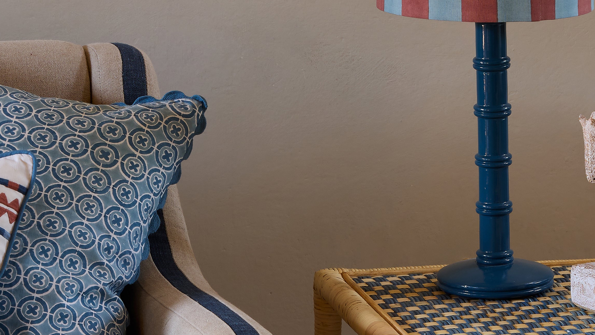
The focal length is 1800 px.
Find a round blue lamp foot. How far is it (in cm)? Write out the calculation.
Pixel: (495, 279)
Edge pixels: (435, 279), (552, 279)
Span in the image = 552 - 435 = 117 px
Real span ~ 14.2 cm
Depth = focal length * real span / span in the image = 1800 * 14.2 / 117 = 218.5 cm
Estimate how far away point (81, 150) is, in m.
2.023
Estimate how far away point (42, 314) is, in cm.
196.8
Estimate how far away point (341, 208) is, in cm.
260.5
